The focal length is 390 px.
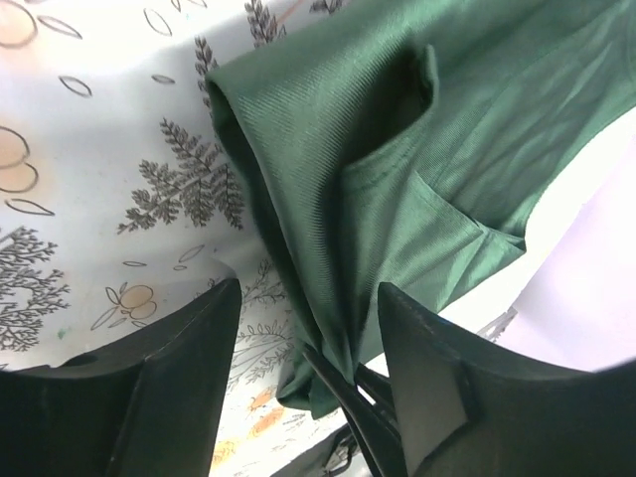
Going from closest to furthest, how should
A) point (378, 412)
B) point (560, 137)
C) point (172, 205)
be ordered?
point (172, 205)
point (378, 412)
point (560, 137)

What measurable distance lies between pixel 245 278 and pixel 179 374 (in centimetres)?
6.9

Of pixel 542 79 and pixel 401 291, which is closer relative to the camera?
pixel 401 291

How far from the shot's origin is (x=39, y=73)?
0.07 meters

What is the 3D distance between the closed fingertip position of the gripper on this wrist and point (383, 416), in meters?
0.06

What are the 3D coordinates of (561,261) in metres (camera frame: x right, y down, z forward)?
(0.360, 0.028, 0.551)

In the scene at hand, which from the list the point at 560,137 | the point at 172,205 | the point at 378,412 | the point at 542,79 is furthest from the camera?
the point at 560,137

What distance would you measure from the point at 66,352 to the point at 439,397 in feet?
0.36

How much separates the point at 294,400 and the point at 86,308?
0.16 metres

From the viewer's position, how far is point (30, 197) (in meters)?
0.09

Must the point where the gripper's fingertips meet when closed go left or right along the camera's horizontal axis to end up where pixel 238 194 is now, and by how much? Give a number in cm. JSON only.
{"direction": "left", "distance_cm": 2.2}

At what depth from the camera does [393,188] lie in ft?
0.48

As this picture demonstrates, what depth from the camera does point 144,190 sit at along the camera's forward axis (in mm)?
104

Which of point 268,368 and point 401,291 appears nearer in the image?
point 401,291

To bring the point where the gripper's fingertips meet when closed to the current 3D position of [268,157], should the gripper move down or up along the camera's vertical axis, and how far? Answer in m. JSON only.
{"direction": "up", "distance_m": 0.041}

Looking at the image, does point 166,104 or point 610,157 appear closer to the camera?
point 166,104

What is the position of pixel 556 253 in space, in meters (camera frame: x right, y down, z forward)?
(0.355, 0.017, 0.555)

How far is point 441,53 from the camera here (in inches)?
5.33

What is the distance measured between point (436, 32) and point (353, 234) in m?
0.07

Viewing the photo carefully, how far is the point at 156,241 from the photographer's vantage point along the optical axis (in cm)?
11.7

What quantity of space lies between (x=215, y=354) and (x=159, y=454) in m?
0.04

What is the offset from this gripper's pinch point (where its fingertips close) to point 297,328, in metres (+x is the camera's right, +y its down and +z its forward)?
(-0.005, 0.023, 0.038)

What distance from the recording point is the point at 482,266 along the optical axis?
0.29 m

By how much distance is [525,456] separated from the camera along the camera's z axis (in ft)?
0.18

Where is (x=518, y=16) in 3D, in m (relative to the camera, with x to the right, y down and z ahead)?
(0.082, -0.089, 0.152)

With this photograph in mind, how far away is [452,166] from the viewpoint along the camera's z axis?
189 mm

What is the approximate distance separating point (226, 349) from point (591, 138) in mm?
323
